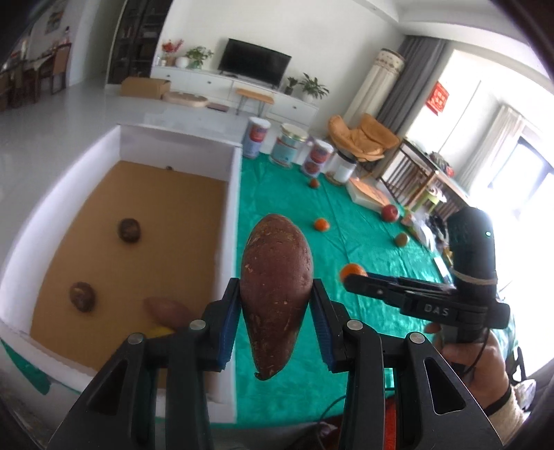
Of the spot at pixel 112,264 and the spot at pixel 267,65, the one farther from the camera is the spot at pixel 267,65.
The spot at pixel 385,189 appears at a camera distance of 2.34 metres.
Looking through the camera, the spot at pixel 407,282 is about 0.21 metres away.
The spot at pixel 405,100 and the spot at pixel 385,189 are 1.25 metres apart.
